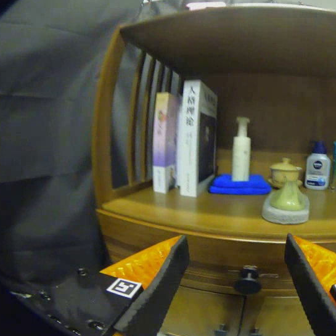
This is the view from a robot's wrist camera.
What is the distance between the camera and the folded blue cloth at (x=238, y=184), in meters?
0.408
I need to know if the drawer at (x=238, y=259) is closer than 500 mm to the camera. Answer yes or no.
yes
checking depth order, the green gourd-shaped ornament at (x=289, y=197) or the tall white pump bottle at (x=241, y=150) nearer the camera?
green gourd-shaped ornament
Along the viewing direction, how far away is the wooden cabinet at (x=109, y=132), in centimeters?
36.0
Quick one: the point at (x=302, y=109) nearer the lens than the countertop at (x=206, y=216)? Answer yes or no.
no
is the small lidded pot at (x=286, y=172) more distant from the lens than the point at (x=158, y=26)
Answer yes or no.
yes
